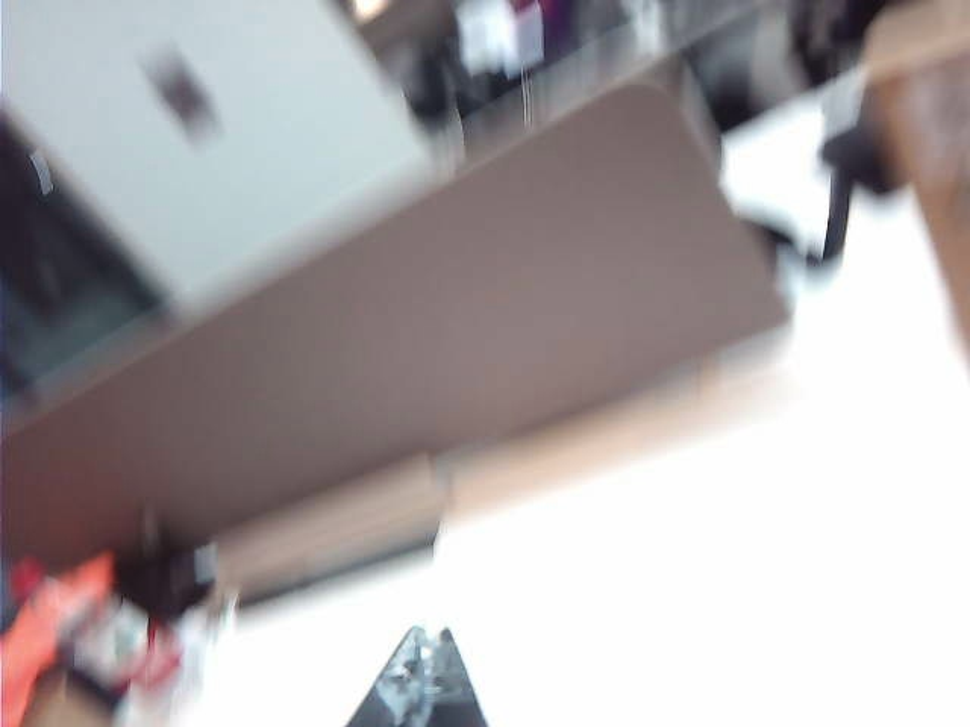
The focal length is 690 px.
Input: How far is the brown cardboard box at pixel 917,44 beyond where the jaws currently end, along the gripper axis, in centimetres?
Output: Estimated 32.8 centimeters.
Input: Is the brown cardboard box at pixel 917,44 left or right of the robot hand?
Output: I'd say right.
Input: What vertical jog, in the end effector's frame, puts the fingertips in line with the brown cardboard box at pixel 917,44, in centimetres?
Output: 3.6 centimeters up in the tool frame.
